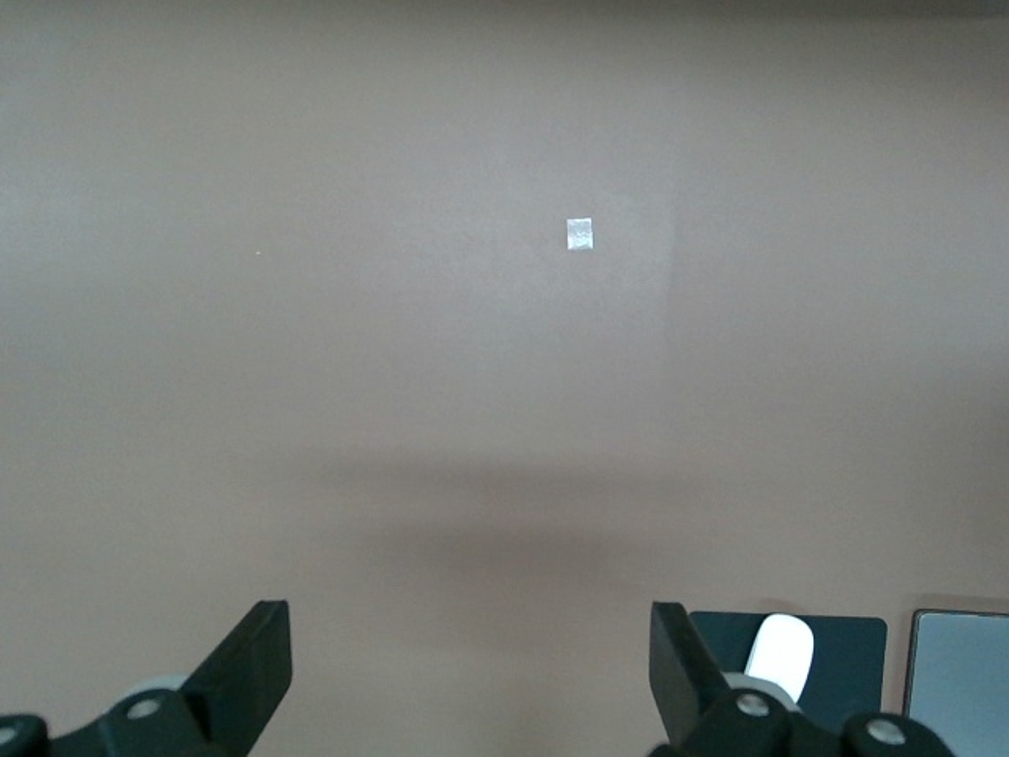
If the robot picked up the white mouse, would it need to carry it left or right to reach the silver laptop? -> right
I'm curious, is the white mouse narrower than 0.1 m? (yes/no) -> yes
